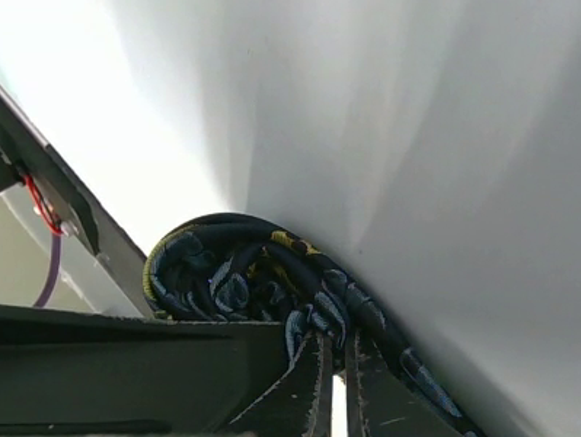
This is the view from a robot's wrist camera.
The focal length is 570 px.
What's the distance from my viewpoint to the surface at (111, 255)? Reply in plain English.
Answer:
The surface at (111, 255) has a depth from the camera of 395 millimeters.
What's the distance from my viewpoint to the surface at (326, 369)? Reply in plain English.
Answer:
The surface at (326, 369) has a depth from the camera of 110 millimeters.
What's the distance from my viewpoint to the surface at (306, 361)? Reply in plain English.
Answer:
The surface at (306, 361) has a depth from the camera of 113 millimeters.
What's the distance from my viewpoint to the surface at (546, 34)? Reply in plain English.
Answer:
The surface at (546, 34) has a depth from the camera of 68 millimeters.
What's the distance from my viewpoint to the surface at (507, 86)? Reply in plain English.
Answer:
The surface at (507, 86) has a depth from the camera of 76 millimeters.
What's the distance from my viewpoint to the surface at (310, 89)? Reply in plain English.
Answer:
The surface at (310, 89) has a depth from the camera of 115 millimeters.
